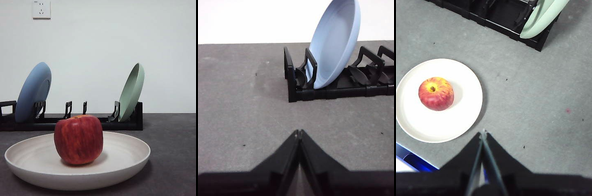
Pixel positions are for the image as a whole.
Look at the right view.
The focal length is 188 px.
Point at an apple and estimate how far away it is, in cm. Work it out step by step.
Location: (435, 93)
Endpoints: (418, 93), (453, 93)
Apparent span = 453 − 418 = 35 px
Actual span ≈ 7.2 cm
Distance from the camera = focal length × actual span ÷ apparent span = 188 × 7.2 ÷ 35 = 38.7 cm
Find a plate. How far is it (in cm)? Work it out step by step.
Location: (461, 112)
Endpoints: (397, 121), (478, 80)
Apparent span = √((478 − 397)² + (121 − 80)²) = 91 px
Actual span ≈ 20.1 cm
Distance from the camera = focal length × actual span ÷ apparent span = 188 × 20.1 ÷ 91 = 41.5 cm
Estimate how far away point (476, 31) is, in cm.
51.2
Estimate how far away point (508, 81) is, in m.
0.464
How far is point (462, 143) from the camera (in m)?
0.419
